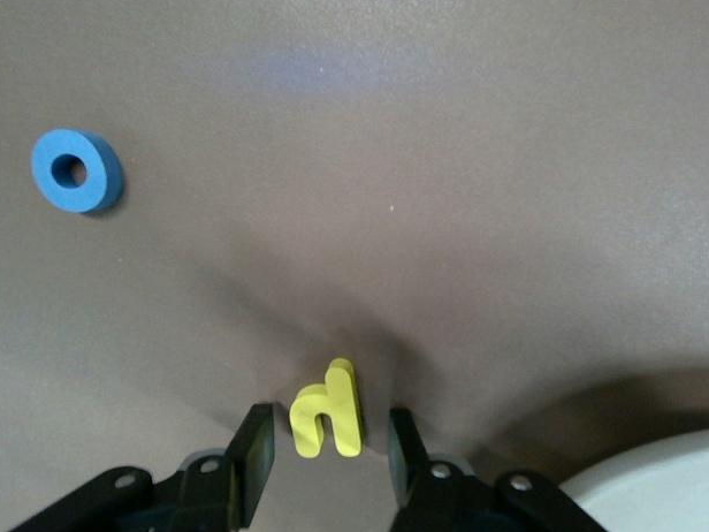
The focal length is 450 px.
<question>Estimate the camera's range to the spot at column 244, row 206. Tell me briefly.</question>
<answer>It's about 14.0 centimetres away.</answer>
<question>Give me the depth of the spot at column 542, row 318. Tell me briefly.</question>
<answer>It's 13.7 centimetres away.</answer>
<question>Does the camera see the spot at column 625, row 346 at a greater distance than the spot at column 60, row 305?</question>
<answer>nope</answer>
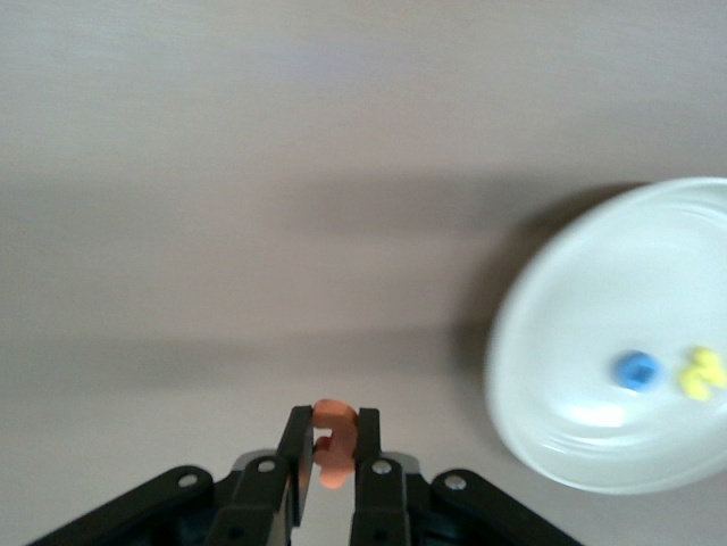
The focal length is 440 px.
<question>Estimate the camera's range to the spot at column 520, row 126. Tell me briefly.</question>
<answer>It's about 22.1 centimetres away.</answer>
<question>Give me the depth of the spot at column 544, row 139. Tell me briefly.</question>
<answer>It's 22.3 centimetres away.</answer>
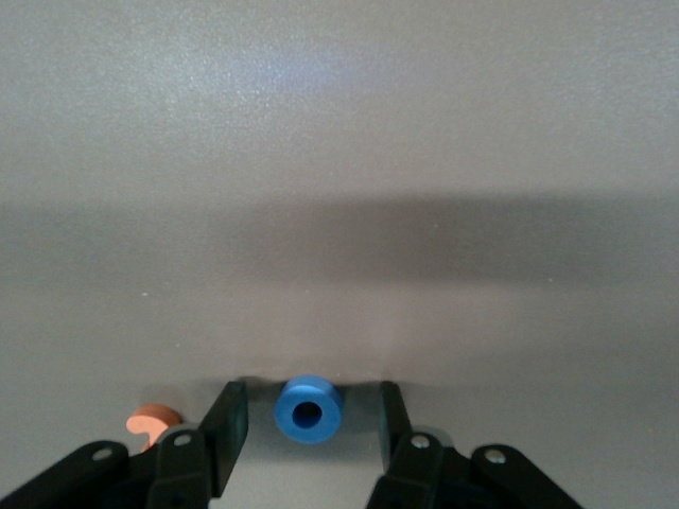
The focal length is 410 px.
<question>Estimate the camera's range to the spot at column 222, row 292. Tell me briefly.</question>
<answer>It's about 15.0 centimetres away.</answer>
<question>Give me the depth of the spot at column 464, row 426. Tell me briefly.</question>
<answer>It's 15.7 centimetres away.</answer>
